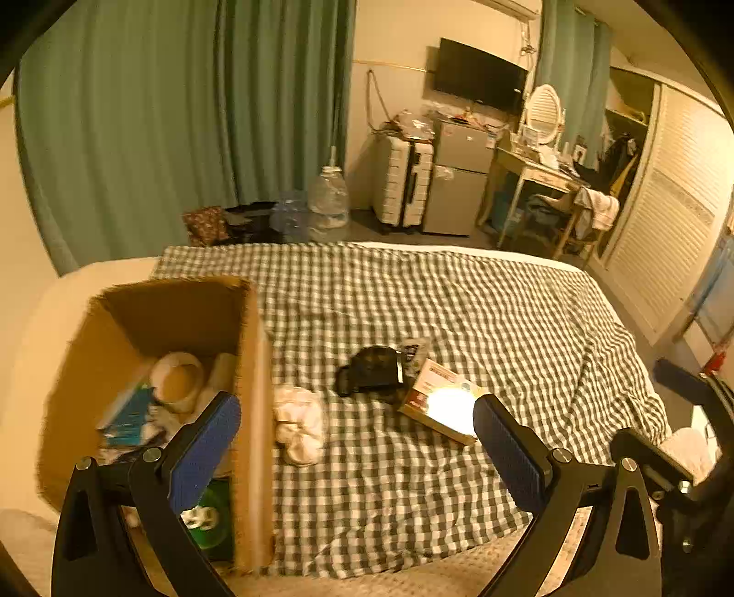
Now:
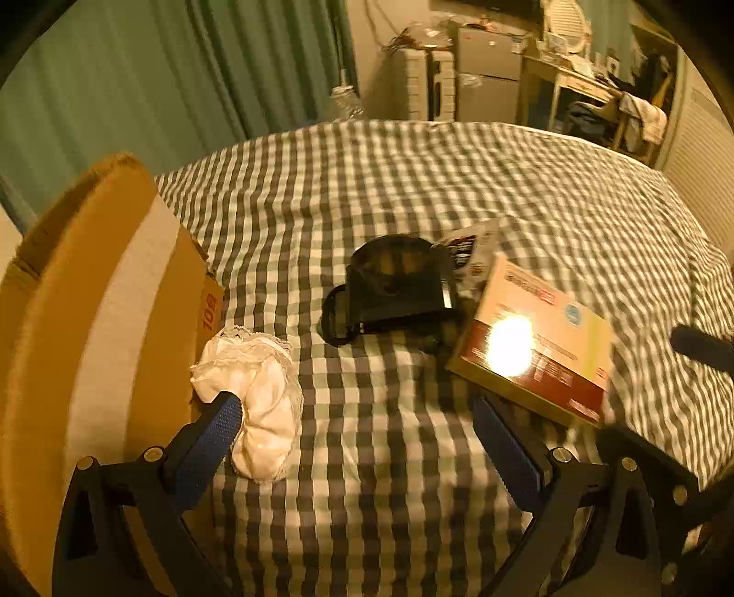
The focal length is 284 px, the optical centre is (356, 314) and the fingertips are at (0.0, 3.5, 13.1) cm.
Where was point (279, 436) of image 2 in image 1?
[316, 440]
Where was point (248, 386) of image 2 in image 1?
[303, 414]
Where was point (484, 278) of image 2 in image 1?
[419, 369]
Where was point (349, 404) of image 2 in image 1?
[348, 426]
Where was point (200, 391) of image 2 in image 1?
[279, 414]
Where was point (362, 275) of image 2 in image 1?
[358, 364]
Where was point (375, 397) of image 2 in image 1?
[362, 424]
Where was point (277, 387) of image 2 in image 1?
[317, 415]
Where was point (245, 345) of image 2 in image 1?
[300, 393]
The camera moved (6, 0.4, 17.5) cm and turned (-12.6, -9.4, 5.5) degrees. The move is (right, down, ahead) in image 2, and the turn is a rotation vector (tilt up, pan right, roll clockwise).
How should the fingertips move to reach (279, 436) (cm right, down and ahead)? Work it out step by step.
Same point in image 1: (316, 440)
Lens distortion: small
Without the rotation = (316, 440) rotated by (12.6, 9.4, -5.5) degrees = (373, 371)
Disparity in x = 373 - 279 = 94 px
Pixels from centre = 373 - 356 = 17 px
Depth = (focal length * move right - pixels from centre * move ahead) / disparity = (284 * 6 - 17 * 17.5) / 94 = (1704 - 297.5) / 94 = 1406.5 / 94 = 15.0 cm
Right of the camera: about -4.4 cm
Down from the camera: about 7.0 cm
From the fingertips = (right, down, depth) - fingertips = (-4.4, 7.0, 15.0) - (0.0, 3.5, 13.1) = (-4.4, 3.5, 1.9) cm
Between the fingers? no
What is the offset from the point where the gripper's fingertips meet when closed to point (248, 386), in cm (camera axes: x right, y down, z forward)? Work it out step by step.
Same point in image 1: (303, 414)
Lens distortion: small
Without the rotation = (303, 414) rotated by (12.6, 9.4, -5.5) degrees = (358, 349)
Disparity in x = 358 - 248 = 110 px
Pixels from centre = 358 - 356 = 2 px
Depth = (focal length * move right - pixels from centre * move ahead) / disparity = (284 * 6 - 2 * 17.5) / 110 = (1704 - 35) / 110 = 1669 / 110 = 15.2 cm
Right of the camera: about -6.2 cm
Down from the camera: about 4.1 cm
From the fingertips = (right, down, depth) - fingertips = (-6.2, 4.1, 15.2) - (0.0, 3.5, 13.1) = (-6.2, 0.6, 2.1) cm
Between the fingers? no
